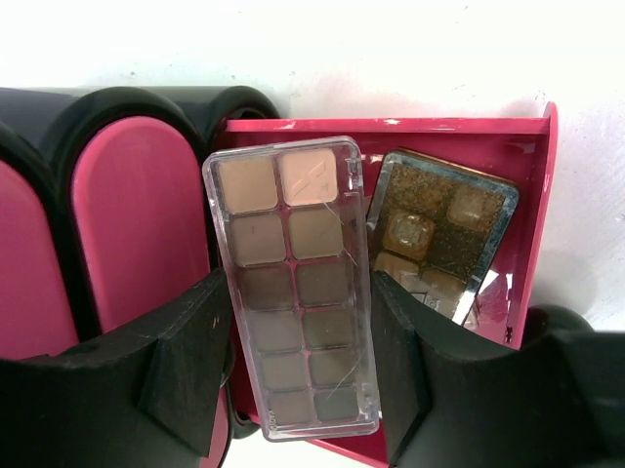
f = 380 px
Prompt: how far away is the surface at (220,171) from the camera in this shot
No need to be exact.
Response: 5in

Prompt: Let me know the depth of the surface at (502,201). No need to be exact.
Response: 5in

Prompt: Work out how far the surface at (404,212) is from the camera's viewpoint. No need to be exact.
Response: 6in

Prompt: Tell me the distance from the viewpoint to the surface at (20,295). No need to be exact.
Response: 4in

Prompt: Tell me the distance between the camera and the surface at (147,210). No need to be exact.
Response: 5in

Prompt: How far does the camera sit from the surface at (466,17)? No need to be exact.
Response: 6in

